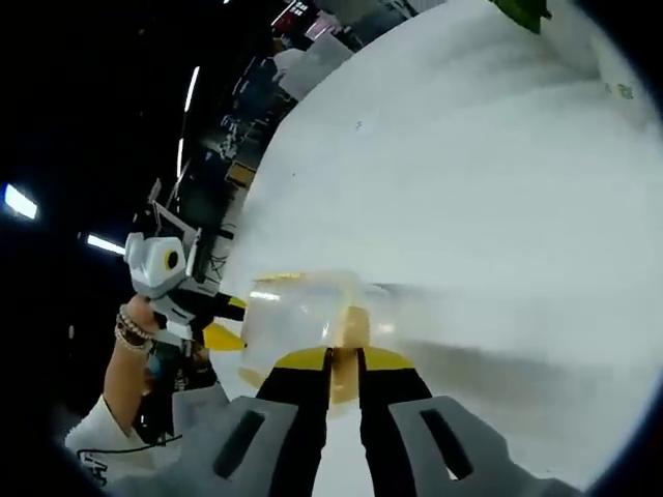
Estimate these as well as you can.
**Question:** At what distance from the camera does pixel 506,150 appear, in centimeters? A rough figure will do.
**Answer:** 14

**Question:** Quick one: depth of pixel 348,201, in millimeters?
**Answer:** 294

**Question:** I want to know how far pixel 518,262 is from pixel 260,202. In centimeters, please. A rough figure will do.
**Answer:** 70

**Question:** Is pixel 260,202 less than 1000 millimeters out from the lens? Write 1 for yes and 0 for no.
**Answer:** 1

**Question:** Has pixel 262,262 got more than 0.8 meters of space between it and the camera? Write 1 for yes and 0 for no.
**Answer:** 0

